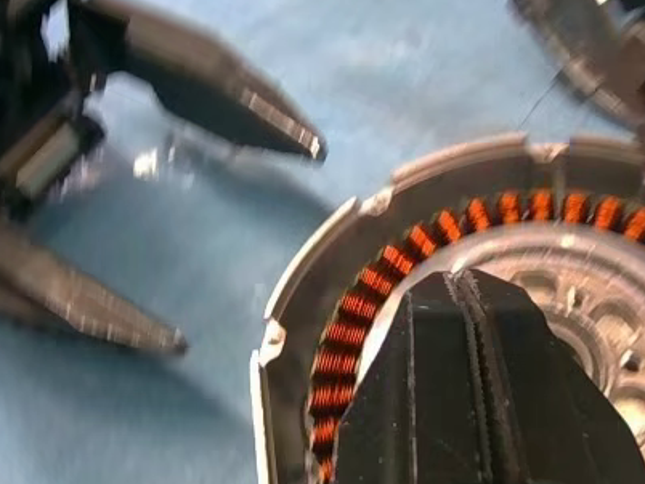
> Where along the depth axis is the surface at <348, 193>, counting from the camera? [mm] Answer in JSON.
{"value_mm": 174}
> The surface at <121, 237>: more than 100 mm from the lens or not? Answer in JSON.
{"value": true}
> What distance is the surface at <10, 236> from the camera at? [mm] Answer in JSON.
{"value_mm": 141}
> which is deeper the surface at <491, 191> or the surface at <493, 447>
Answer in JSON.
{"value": "surface at <491, 191>"}
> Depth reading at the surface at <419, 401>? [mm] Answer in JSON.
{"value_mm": 66}
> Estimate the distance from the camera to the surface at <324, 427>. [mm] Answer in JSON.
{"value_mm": 111}
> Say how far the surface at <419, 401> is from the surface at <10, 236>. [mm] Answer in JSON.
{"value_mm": 109}
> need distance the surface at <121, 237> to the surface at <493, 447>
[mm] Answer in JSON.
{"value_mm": 143}
